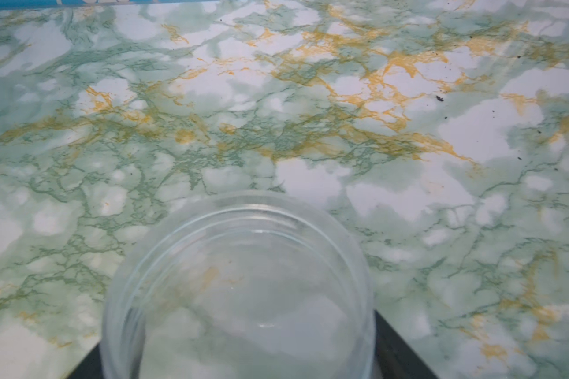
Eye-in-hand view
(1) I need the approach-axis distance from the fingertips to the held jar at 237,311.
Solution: 55 millimetres
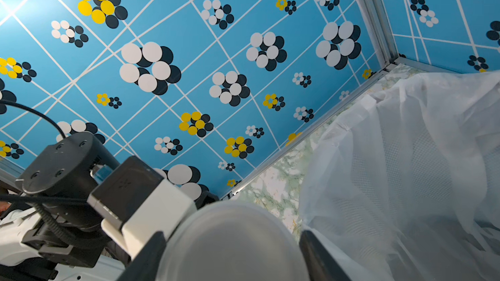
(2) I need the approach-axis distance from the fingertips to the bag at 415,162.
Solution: 177 millimetres
